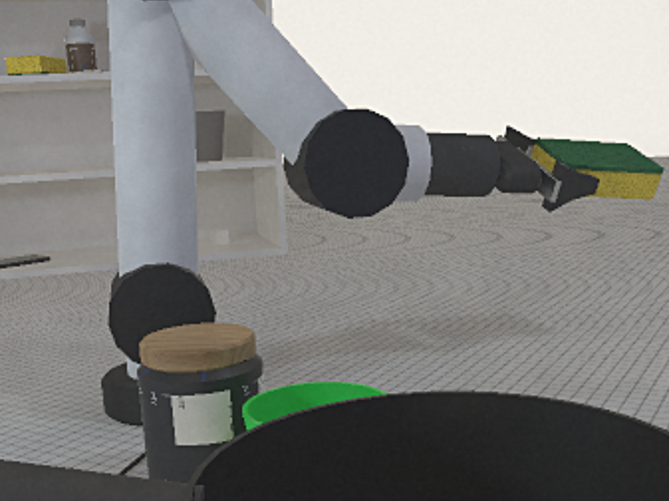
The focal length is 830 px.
Please report the distance between the lens and the jar seen at (x=195, y=392).
[A] 520 millimetres
[B] 133 millimetres
[C] 330 millimetres
[D] 209 millimetres
Answer: [A]
Tell me the distance from the viewpoint to the sponge seen at (x=604, y=164).
[A] 402 millimetres
[B] 801 millimetres
Answer: [B]
Distance of the spot at (x=161, y=185) from the lens?
[A] 197 millimetres
[B] 372 millimetres
[C] 702 millimetres
[D] 1324 millimetres
Answer: [C]
Could you tell me how far apart the sponge seen at (x=604, y=164) and the spot at (x=282, y=390) really are?
[A] 608 millimetres
[B] 1214 millimetres
[C] 430 millimetres
[D] 859 millimetres
Answer: [C]
So how far is the spot at (x=366, y=500) from the jar seen at (x=195, y=392)?
[A] 247 millimetres
[B] 102 millimetres
[C] 159 millimetres
[D] 66 millimetres
Answer: [C]
How far is the spot at (x=372, y=392) from me, looking through this camera?
[A] 521 millimetres
[B] 270 millimetres
Answer: [A]
what is distance of the spot at (x=183, y=301) to the camera
[A] 298 millimetres
[B] 704 millimetres
[C] 458 millimetres
[D] 1082 millimetres
Answer: [B]
